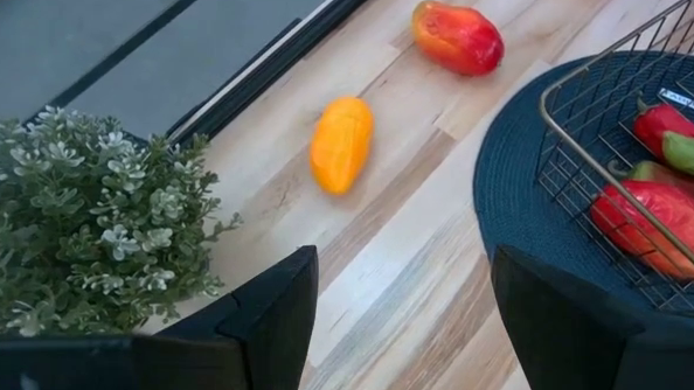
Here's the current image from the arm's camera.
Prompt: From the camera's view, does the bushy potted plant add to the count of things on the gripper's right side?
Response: no

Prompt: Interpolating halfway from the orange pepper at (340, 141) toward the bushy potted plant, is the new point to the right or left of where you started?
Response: left

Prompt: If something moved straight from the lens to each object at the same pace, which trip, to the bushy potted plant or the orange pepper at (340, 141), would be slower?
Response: the orange pepper

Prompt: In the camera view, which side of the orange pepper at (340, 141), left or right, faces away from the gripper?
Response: left

